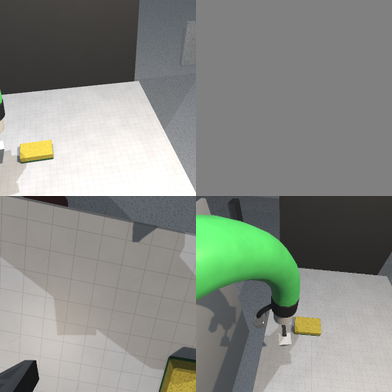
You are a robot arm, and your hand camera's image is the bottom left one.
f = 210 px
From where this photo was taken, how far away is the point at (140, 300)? 0.210 m.
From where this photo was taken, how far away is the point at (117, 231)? 0.199 m.
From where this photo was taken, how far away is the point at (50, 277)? 0.215 m.
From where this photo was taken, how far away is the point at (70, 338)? 0.227 m.
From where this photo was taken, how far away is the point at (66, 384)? 0.240 m.
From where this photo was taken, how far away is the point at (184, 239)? 0.194 m.
